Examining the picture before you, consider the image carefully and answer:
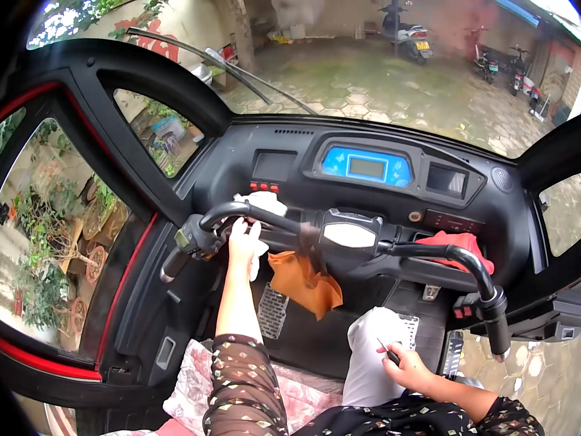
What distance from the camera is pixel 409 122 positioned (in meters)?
1.836

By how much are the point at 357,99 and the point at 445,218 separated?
2168 mm

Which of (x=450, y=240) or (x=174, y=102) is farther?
(x=174, y=102)

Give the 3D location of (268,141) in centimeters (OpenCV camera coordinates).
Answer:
(-6.4, -21.5, 60.6)

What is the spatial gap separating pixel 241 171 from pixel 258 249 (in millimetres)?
266

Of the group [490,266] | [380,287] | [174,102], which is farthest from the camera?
[380,287]

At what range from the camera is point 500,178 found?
1.240 feet

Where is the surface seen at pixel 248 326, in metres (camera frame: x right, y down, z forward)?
(-0.075, 0.183, 0.343)

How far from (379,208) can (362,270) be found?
0.551ft

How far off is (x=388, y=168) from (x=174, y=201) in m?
0.555

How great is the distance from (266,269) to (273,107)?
2.098 m

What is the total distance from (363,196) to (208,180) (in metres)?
0.427

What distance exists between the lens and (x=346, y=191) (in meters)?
0.555

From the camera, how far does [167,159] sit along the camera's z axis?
2.016m

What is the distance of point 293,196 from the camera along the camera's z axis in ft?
1.999

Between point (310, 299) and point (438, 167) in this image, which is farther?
point (310, 299)

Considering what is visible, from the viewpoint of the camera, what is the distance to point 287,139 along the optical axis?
1.954 feet

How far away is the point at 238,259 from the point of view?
16.22 inches

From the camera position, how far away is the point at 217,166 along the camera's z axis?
613 millimetres

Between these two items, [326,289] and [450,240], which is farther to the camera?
[326,289]

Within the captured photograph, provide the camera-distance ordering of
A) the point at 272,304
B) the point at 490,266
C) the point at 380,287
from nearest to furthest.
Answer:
the point at 490,266 < the point at 380,287 < the point at 272,304

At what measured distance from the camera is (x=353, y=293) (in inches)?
27.18

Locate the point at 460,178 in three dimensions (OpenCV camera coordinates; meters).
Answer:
(0.409, -0.101, 0.422)
